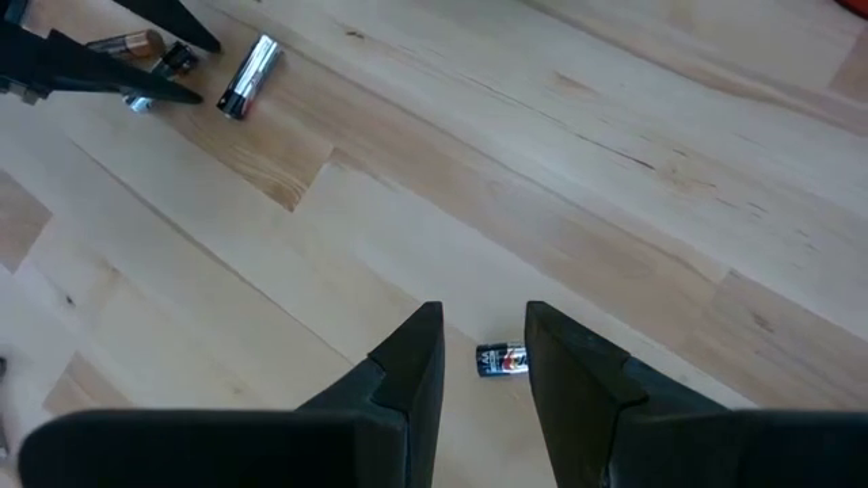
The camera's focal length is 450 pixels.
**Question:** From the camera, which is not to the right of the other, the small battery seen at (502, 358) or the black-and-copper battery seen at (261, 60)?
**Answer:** the black-and-copper battery

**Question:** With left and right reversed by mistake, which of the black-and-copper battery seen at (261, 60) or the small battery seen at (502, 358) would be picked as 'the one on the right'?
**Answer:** the black-and-copper battery

